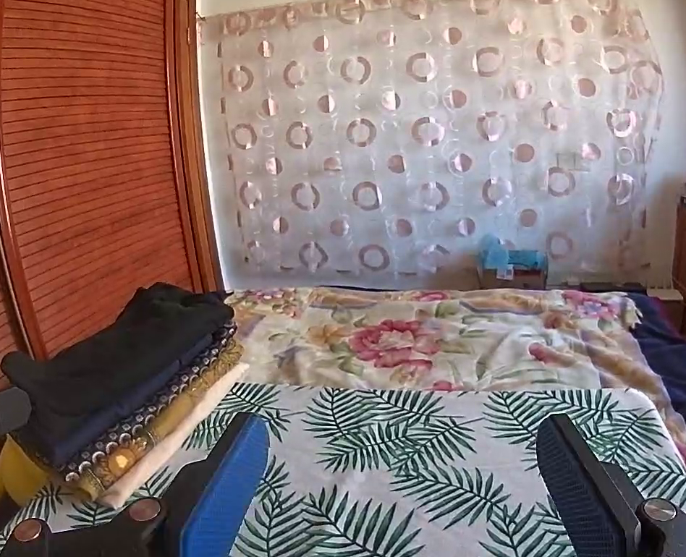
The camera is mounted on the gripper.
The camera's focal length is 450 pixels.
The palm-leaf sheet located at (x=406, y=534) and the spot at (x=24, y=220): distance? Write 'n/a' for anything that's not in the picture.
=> ~904 mm
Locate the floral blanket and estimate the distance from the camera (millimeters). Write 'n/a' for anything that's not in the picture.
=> (x=442, y=339), 1209 mm
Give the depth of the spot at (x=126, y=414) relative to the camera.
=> ~403 mm
